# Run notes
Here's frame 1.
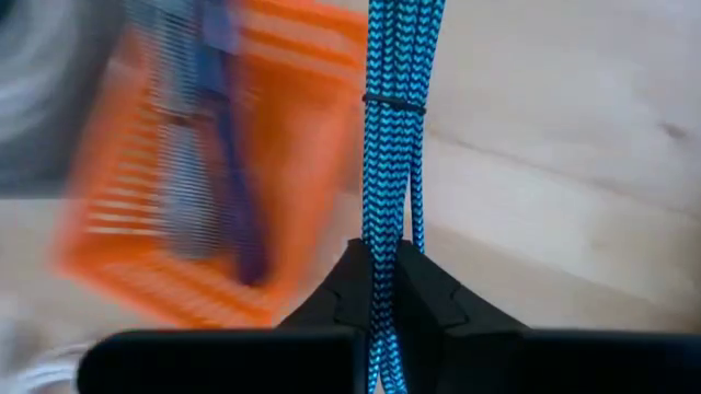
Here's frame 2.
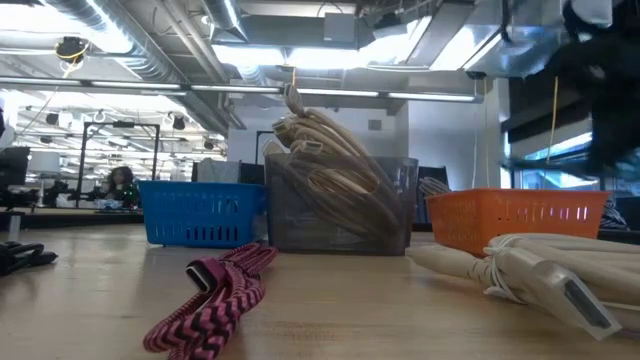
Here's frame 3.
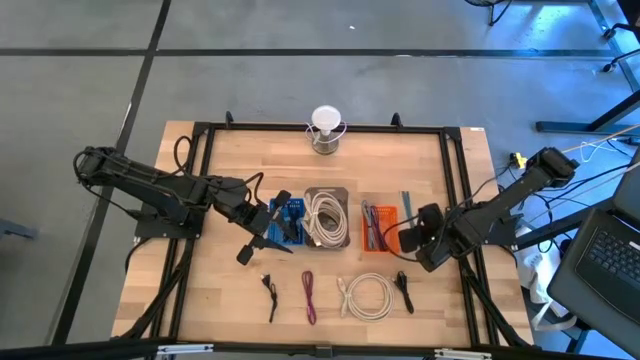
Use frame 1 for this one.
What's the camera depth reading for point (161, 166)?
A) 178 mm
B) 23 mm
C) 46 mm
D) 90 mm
A
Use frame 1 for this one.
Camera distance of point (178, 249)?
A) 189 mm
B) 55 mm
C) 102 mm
A
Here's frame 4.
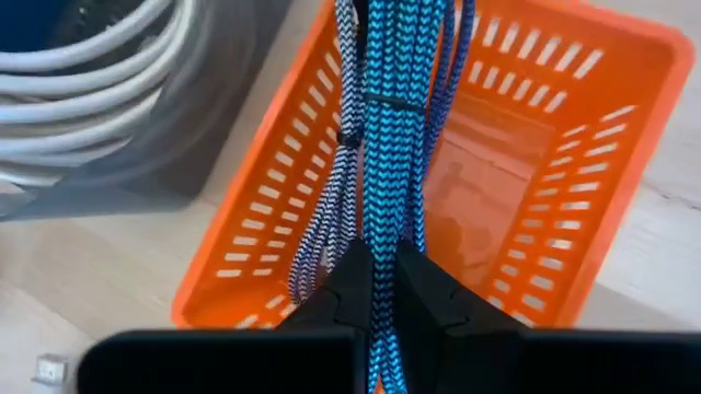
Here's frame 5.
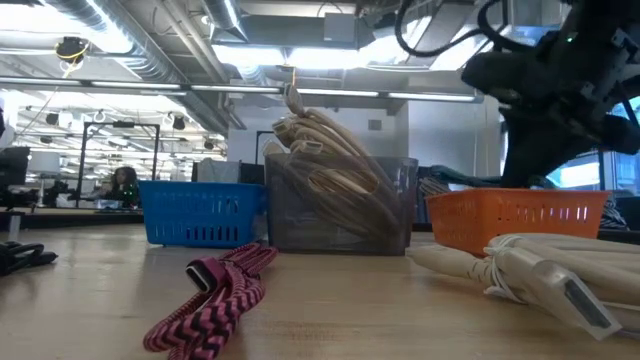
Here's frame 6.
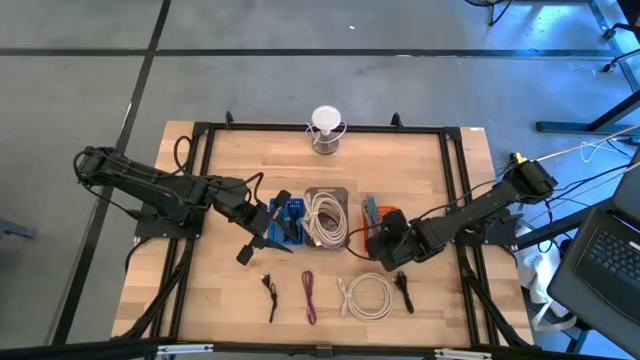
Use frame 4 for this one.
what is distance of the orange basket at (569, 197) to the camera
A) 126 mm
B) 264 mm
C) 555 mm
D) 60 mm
A
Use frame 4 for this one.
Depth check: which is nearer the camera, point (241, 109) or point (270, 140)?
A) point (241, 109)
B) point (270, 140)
B
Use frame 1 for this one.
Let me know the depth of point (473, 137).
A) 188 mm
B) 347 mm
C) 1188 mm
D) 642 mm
A
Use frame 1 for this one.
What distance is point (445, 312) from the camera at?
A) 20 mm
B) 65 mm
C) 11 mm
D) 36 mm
B
